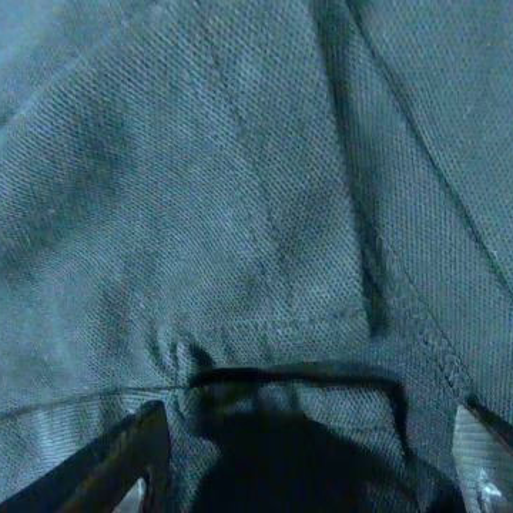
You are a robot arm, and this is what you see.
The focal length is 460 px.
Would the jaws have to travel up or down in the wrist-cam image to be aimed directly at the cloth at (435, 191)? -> up
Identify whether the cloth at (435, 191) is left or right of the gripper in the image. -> right
